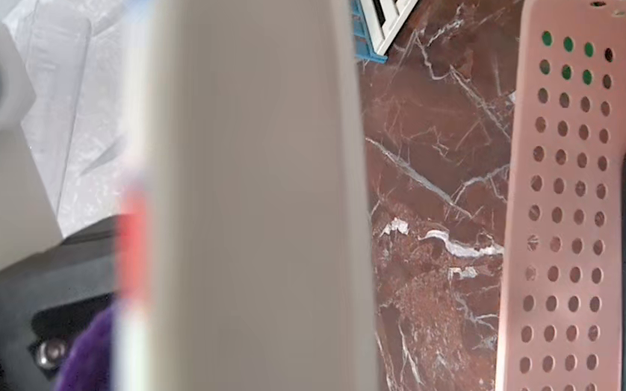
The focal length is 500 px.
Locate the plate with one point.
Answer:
(247, 156)

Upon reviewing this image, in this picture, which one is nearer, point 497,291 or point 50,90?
point 497,291

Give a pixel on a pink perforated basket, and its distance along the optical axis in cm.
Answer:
(559, 156), 27.6 cm

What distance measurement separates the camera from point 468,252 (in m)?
0.416

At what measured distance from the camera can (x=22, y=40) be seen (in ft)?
2.092

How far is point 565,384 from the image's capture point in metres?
0.283

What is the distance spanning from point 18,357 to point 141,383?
0.097 meters

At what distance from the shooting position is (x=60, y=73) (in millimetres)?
656

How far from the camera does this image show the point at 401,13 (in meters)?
0.508

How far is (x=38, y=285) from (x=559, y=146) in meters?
0.253

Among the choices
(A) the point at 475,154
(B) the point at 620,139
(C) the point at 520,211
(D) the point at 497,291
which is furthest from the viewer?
(A) the point at 475,154

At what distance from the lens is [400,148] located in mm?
519

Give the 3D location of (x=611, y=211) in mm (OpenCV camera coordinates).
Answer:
(175, 8, 285)

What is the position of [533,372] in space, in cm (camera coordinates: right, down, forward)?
(12.0, 8.8, 27.5)

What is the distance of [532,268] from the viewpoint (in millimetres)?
272

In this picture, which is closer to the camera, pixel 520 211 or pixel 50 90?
pixel 520 211

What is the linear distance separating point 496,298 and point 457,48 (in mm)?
206

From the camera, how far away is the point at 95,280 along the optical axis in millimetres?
128

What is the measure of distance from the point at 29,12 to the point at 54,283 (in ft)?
2.069
